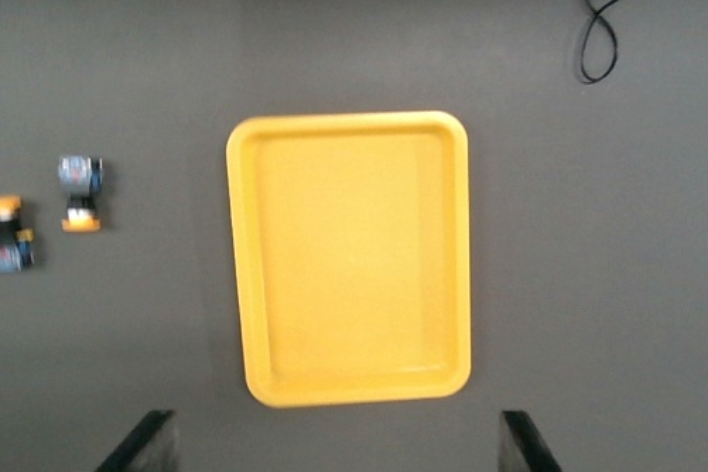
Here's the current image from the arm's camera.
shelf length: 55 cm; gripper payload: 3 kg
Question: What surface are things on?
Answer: A plain, dark grey surface

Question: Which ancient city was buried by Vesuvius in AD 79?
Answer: Pompeii

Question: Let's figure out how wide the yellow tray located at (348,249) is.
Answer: 267 millimetres

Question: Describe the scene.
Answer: An empty yellow tray with rounded corners sits in the middle of a grey surface. Two small blue, black and orange objects lie to the left, and a loop of black cable is at the top right. Two dark gripper fingers show at the bottom edge.

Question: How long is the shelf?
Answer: The shelf is 55 cm long.

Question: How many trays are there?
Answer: There is one tray.

